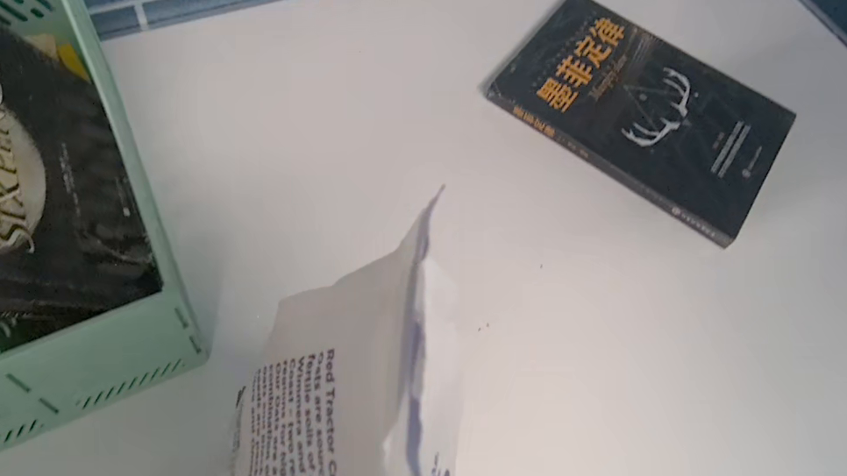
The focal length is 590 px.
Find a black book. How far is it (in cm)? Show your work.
Location: (645, 110)
Opposite edges: (530, 37), (762, 182)
Span in pixels = sqrt((762 - 530)^2 + (182 - 37)^2) = 274 px
True span: about 20.7 cm
Depth = focal length * true span / span in pixels = 590 * 20.7 / 274 = 44.6 cm
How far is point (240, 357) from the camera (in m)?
0.36
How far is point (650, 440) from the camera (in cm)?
35.6
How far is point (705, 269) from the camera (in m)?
0.42
